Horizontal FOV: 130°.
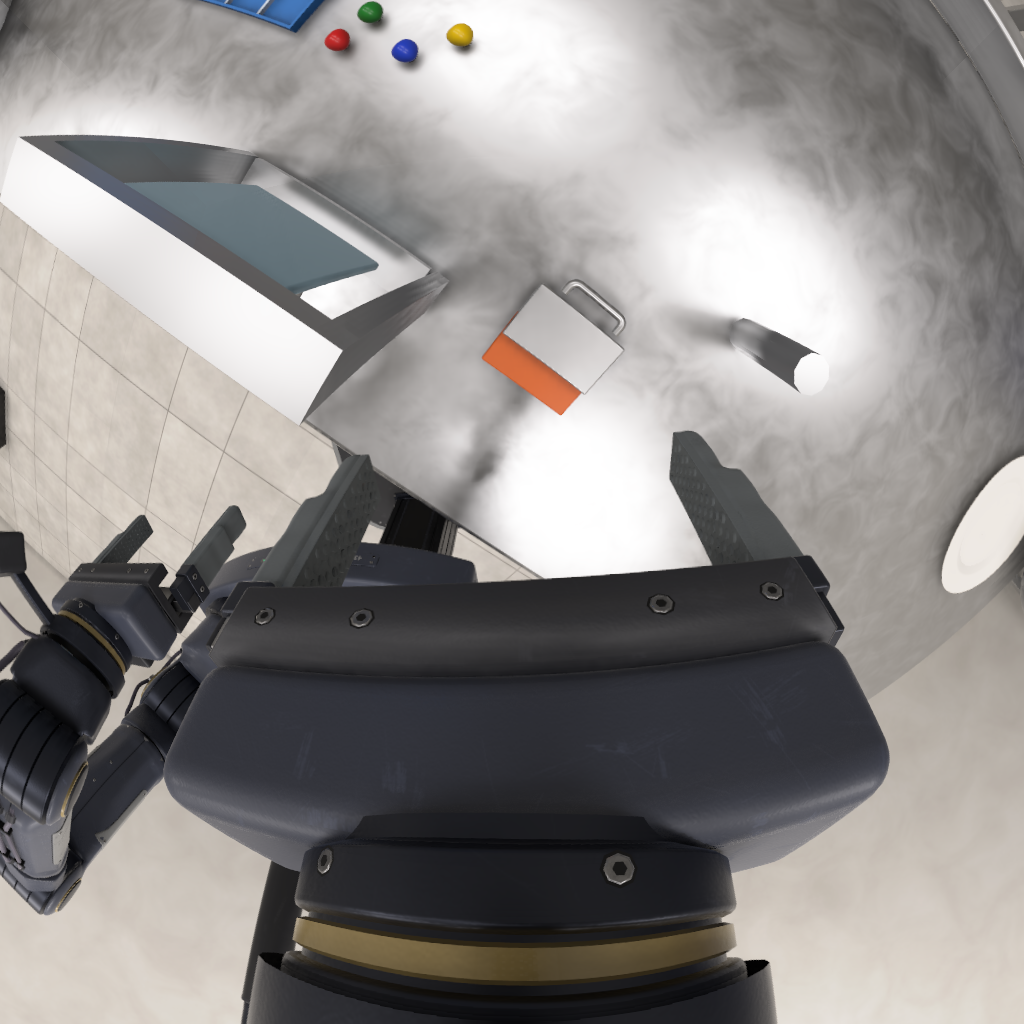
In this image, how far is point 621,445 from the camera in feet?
1.551

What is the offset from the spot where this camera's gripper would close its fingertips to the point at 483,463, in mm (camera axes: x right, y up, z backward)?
(-34, 36, -327)

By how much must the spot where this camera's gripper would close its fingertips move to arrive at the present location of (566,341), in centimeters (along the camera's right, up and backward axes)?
(4.7, 14.0, -23.1)

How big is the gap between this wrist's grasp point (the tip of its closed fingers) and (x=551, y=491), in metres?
0.348

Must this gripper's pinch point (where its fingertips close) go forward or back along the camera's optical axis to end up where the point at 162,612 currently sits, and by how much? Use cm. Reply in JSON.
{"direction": "forward", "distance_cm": 6.1}

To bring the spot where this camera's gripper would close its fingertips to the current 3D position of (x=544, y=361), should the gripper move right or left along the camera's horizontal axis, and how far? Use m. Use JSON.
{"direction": "right", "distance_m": 0.027}

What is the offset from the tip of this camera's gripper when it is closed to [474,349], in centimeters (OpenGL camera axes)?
(-4.0, 14.0, -25.5)

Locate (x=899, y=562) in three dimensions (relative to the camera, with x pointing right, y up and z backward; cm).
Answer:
(65.4, -8.5, -56.4)

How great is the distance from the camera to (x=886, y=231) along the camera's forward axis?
0.303 m

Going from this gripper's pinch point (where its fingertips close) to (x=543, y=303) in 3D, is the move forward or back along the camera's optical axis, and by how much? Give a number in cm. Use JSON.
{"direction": "forward", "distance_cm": 21.2}

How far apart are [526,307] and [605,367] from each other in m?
0.093

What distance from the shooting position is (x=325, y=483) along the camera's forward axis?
1542 millimetres

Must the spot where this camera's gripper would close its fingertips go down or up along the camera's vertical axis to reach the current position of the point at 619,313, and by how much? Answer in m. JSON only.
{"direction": "up", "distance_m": 0.160}

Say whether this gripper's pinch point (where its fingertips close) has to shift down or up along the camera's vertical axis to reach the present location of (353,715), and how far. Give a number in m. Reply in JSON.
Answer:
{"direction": "down", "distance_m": 0.046}

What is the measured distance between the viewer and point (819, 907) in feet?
4.517

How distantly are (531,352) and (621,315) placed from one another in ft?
0.295

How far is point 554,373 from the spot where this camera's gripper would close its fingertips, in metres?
0.289

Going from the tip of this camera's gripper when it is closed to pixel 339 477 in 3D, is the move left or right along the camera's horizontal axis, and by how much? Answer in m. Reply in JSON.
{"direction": "left", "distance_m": 0.062}

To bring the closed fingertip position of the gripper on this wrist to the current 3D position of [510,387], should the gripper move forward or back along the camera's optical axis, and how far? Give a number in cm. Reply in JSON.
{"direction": "forward", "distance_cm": 27.7}

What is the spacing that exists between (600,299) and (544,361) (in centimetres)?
7.9
